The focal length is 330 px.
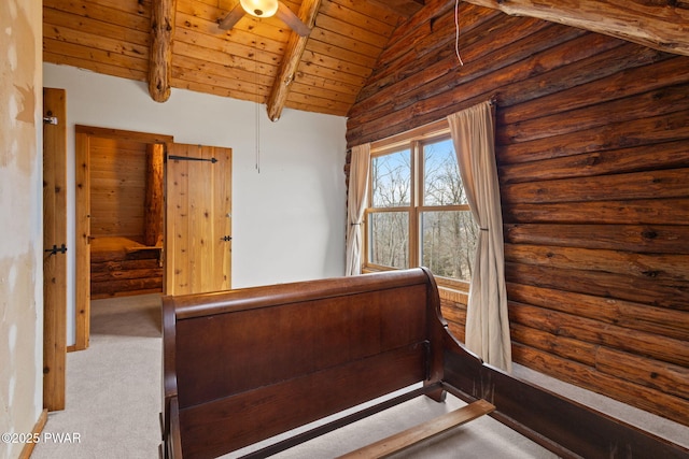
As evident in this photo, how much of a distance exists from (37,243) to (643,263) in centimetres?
382

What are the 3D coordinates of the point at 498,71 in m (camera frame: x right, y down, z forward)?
(1.36, -1.40, 2.87)

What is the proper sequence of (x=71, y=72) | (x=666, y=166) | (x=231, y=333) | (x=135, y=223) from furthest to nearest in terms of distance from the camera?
1. (x=135, y=223)
2. (x=71, y=72)
3. (x=666, y=166)
4. (x=231, y=333)

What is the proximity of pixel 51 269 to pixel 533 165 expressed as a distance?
367cm

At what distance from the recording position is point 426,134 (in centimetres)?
369

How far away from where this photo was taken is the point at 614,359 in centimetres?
223

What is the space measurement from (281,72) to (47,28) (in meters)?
2.29

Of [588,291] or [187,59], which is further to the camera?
[187,59]

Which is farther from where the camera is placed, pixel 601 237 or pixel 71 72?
pixel 71 72

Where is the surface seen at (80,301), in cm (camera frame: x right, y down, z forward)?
(-278, 76, 342)

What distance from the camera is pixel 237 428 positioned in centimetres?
148

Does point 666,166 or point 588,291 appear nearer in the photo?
point 666,166

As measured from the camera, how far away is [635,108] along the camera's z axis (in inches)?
84.0

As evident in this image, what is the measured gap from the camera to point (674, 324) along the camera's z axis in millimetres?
2004

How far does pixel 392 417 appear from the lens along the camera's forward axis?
2.09 m

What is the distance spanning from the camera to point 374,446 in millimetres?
1463

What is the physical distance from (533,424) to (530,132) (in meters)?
2.15

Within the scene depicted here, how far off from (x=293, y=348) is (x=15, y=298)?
4.60 feet

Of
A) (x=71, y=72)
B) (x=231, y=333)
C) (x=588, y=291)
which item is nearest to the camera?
(x=231, y=333)

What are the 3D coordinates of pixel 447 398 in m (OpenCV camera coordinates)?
(0.72, 1.18, 2.26)

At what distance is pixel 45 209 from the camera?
7.21ft

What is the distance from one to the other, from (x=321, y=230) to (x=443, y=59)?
2.78m

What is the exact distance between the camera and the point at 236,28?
143 inches
